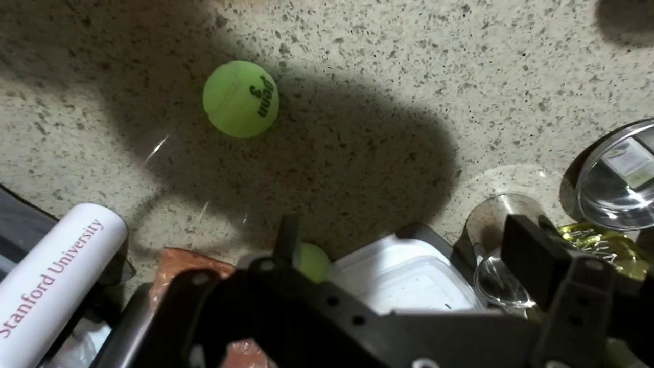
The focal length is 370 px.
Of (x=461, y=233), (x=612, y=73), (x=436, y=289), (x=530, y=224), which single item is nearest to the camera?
(x=530, y=224)

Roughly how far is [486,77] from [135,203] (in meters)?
0.417

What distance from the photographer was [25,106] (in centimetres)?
39.2

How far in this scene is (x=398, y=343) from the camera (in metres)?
0.075

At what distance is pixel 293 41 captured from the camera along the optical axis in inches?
13.39

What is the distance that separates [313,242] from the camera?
486 mm

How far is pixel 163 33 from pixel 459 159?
0.317 m

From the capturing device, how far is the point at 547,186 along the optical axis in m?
0.415

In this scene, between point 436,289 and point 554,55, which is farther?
point 436,289

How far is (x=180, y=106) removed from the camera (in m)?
0.382

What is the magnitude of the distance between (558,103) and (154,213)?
46.4 cm

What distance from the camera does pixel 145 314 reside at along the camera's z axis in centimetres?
49.1

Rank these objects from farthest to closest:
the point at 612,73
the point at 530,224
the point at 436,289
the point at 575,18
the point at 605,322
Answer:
the point at 436,289 > the point at 612,73 > the point at 575,18 > the point at 530,224 > the point at 605,322

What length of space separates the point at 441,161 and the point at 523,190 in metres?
0.103

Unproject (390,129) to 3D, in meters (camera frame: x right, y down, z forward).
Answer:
(0.063, -0.057, 0.386)

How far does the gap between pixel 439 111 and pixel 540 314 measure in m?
0.251

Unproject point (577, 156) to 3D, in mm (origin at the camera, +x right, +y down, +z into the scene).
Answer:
(258, -29, 391)

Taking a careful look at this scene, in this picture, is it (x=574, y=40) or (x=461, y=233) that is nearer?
(x=574, y=40)

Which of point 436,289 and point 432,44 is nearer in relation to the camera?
point 432,44

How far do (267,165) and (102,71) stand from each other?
184 mm

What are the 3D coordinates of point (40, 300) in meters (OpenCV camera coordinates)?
(-0.284, 0.113, 0.367)

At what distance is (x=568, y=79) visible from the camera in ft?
1.133

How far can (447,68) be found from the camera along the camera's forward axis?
13.64 inches
